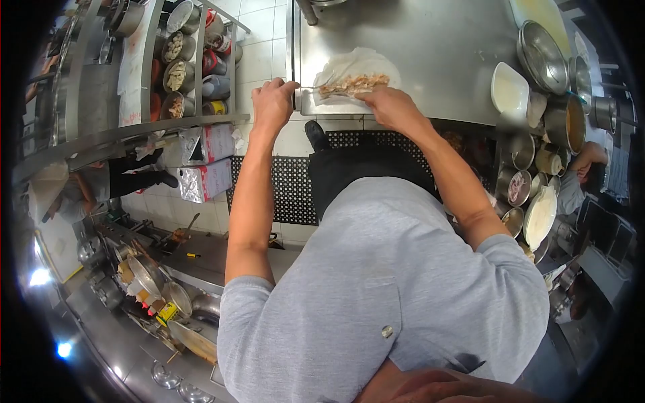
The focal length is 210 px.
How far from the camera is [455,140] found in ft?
3.199

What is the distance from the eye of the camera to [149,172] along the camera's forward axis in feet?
4.437

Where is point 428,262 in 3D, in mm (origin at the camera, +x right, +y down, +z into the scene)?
(108, 87, 193)

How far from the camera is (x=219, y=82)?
915 mm

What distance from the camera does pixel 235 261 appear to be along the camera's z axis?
29.4 centimetres

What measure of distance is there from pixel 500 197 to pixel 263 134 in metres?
0.749

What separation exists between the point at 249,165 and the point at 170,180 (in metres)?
1.708

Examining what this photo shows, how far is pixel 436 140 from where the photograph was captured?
0.316 metres

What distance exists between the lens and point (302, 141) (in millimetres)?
1287

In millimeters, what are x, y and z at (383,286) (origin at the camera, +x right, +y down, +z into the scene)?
(55, 108, 190)

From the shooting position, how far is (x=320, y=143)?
1263mm

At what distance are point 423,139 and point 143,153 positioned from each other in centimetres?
138.3

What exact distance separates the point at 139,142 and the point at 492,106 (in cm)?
149.9

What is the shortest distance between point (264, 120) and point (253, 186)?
12.5 cm

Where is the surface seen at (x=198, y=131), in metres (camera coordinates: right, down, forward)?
(-0.770, -0.297, 1.010)

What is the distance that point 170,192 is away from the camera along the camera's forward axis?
60.81 inches

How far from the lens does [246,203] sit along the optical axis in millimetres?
345

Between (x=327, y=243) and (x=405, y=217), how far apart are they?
119 millimetres

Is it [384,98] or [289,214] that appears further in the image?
[289,214]
